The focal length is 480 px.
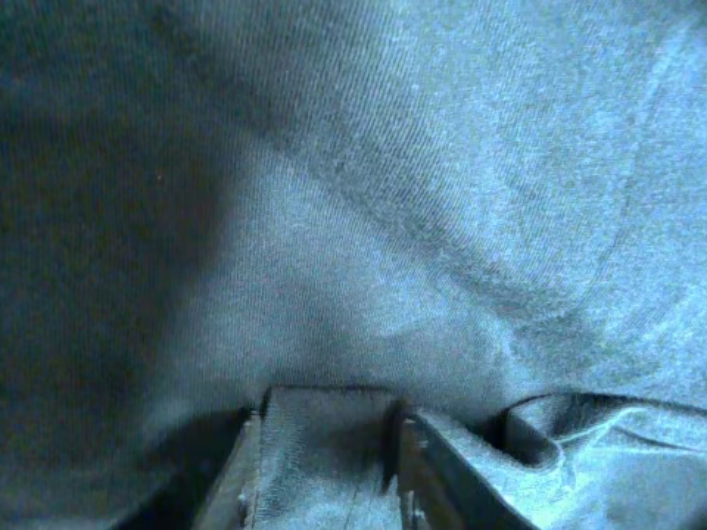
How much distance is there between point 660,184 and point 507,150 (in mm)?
30

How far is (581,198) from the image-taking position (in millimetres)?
81

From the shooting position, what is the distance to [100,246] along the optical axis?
0.072 m

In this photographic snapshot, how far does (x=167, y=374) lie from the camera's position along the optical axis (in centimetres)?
8.0

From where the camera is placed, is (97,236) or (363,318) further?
(363,318)

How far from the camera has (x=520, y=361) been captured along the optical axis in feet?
0.353

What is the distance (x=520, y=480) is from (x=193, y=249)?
8.8 cm

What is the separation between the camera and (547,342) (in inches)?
3.99

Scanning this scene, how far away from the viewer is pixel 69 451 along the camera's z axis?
0.077 m

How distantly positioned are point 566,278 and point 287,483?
6.7cm

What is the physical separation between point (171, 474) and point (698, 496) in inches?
5.78

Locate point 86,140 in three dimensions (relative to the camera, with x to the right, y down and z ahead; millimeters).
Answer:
(-39, -18, 68)

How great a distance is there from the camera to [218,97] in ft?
0.227

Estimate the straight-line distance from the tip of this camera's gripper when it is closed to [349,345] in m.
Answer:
0.018

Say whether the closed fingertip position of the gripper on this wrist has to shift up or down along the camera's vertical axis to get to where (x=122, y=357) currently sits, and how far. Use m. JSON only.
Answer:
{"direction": "up", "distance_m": 0.019}

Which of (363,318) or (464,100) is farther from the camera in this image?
(363,318)

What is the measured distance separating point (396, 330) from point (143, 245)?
51 mm

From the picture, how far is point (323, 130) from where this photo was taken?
0.071 m

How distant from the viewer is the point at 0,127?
2.49 inches

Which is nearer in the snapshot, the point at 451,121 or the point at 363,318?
the point at 451,121

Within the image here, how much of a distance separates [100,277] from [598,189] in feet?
0.269

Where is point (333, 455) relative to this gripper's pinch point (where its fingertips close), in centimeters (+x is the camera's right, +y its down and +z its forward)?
(0.1, 0.6, 0.4)

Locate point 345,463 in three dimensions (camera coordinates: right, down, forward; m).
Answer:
(-0.002, 0.042, 0.100)

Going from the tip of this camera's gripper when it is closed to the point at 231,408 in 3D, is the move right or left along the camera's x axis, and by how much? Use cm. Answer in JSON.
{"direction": "left", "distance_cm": 1.8}

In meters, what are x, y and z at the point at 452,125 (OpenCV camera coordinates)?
(0.015, -0.021, 0.071)
